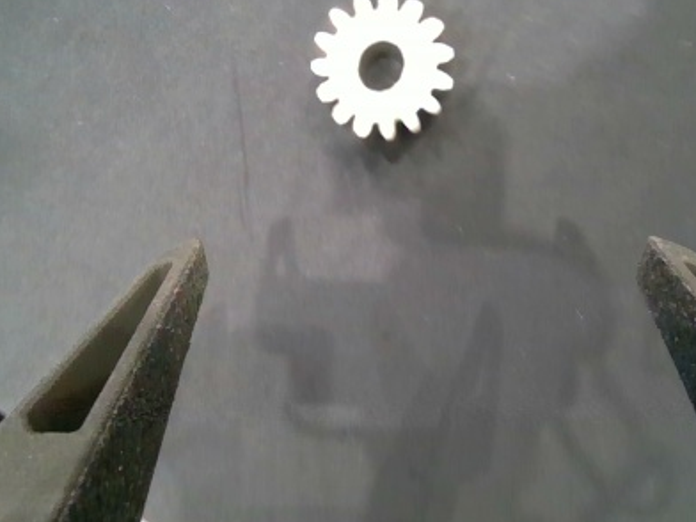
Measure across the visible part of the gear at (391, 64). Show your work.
True size: about 3.7 cm
Edges: (313, 60), (437, 67)
Size in pixels = sqrt((437 - 313)^2 + (67 - 60)^2) = 124 px
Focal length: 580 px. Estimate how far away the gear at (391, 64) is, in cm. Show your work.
Distance from the camera = focal length * true size / size in pixels = 580 * 3.7 / 124 = 17.3 cm
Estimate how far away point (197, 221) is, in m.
0.213
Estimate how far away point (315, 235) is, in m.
0.210
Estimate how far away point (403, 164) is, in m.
0.200
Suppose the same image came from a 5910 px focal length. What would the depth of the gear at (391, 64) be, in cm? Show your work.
Distance from the camera = focal length * true size / size in pixels = 5910 * 3.7 / 124 = 176.3 cm
